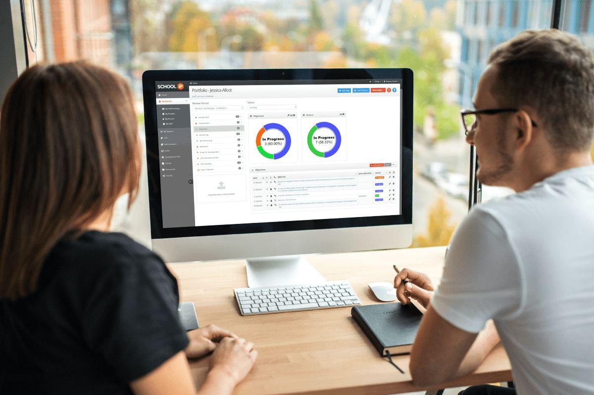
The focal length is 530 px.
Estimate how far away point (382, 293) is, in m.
1.320
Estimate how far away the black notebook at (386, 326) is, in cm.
112.6
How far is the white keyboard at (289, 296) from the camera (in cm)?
127.6
